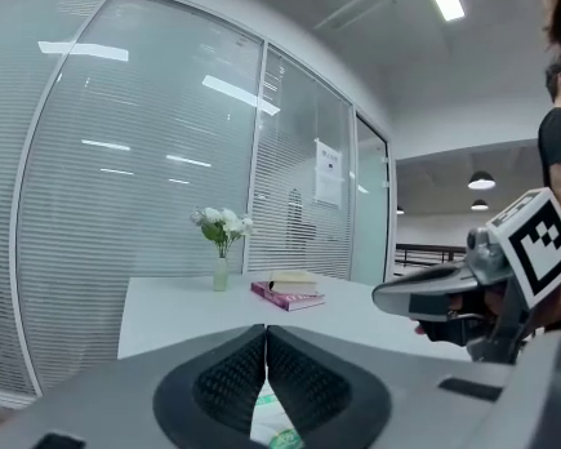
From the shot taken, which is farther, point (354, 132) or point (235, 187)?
point (354, 132)

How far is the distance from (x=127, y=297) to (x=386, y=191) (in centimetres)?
280.3

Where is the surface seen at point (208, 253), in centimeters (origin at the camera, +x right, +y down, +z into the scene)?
(-35.9, 14.5, 92.2)

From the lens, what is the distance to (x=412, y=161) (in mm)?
2546

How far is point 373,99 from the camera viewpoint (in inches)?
90.04

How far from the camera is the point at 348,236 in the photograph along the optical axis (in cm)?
171.6

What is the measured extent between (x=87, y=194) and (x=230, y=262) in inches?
29.50

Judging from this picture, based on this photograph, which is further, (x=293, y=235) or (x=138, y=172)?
(x=293, y=235)

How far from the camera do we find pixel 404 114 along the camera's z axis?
8.212 ft

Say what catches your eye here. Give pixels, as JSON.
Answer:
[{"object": "pack", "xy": [274, 423]}]

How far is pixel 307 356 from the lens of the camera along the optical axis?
0.228 feet

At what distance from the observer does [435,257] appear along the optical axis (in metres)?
2.71

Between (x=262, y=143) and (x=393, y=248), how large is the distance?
7.341 ft

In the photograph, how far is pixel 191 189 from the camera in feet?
2.88

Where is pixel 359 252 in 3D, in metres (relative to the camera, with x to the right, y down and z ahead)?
(0.796, 0.276, 1.897)

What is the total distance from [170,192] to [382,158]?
8.532 feet

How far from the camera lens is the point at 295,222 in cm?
129.2

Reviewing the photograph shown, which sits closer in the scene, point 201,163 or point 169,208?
point 169,208
